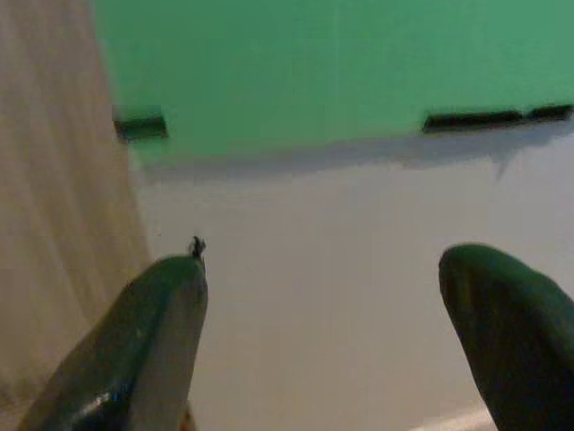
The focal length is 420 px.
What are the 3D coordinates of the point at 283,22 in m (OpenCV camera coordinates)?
(-0.002, -0.129, 0.279)

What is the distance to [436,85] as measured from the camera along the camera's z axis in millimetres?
328

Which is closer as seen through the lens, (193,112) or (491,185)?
(193,112)

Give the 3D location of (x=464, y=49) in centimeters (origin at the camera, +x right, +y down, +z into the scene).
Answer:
(13.6, -12.7, 31.5)

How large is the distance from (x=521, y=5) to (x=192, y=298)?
13.31 inches

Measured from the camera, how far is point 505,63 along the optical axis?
32.9cm

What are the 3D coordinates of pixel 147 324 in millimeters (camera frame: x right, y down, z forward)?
(-23, 18, 68)

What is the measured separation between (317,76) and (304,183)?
0.308ft

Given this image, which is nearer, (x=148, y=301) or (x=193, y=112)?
(x=148, y=301)

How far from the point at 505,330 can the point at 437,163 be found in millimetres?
329

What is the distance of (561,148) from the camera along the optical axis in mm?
400

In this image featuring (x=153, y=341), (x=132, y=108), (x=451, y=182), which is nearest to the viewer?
(x=153, y=341)

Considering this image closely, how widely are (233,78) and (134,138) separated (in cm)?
8.3

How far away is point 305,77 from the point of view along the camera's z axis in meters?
0.302

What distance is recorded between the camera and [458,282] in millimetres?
91

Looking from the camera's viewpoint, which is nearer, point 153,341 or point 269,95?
point 153,341

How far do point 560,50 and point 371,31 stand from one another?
0.166m

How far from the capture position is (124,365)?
0.060 m

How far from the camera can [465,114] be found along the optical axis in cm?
34.9

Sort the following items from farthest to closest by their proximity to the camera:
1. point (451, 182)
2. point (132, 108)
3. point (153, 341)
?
point (451, 182) → point (132, 108) → point (153, 341)

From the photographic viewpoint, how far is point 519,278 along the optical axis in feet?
0.243

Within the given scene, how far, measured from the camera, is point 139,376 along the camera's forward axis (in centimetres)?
6.1

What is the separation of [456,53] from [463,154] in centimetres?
9.9
